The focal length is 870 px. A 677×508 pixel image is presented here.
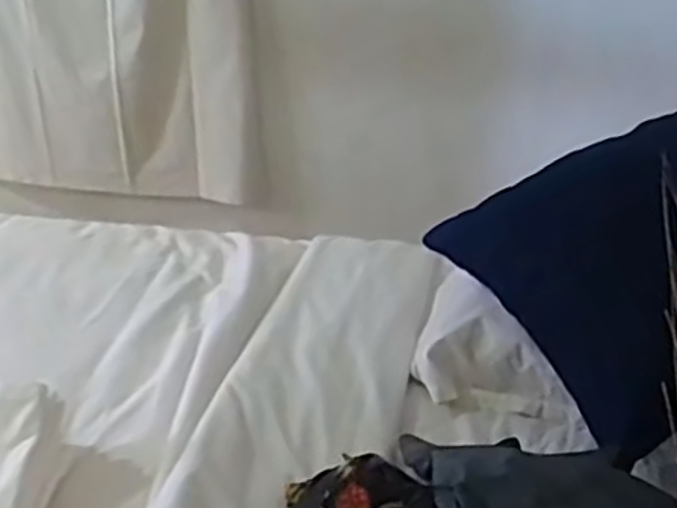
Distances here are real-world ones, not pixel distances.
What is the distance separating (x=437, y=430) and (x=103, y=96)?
1.643m

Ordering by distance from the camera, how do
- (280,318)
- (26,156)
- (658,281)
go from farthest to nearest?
(26,156)
(280,318)
(658,281)

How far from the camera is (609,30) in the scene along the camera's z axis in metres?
2.133

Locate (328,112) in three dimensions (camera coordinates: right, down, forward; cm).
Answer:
(-1.5, -37.5, 249.1)

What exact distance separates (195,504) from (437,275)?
71.2cm

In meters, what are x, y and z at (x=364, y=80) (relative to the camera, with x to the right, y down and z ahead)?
(0.083, -0.460, 2.478)

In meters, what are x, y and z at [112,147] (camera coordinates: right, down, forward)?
(-0.585, -0.268, 2.479)

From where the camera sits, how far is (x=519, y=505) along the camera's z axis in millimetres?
749

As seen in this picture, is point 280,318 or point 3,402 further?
point 280,318

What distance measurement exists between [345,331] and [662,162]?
0.477m

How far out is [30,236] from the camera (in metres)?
1.538

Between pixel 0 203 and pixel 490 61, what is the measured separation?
143.0cm

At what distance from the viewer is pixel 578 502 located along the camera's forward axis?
75.2cm

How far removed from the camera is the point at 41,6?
235.6cm

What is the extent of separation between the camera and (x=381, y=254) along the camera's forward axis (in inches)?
59.70

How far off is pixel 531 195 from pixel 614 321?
7.98 inches

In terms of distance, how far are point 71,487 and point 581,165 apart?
0.695 m

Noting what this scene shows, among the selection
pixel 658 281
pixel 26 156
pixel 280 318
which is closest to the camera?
pixel 658 281

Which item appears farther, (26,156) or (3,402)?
(26,156)

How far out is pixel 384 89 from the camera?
2488mm

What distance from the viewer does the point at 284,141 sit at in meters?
2.499

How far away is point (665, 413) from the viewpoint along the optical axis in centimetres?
86.2
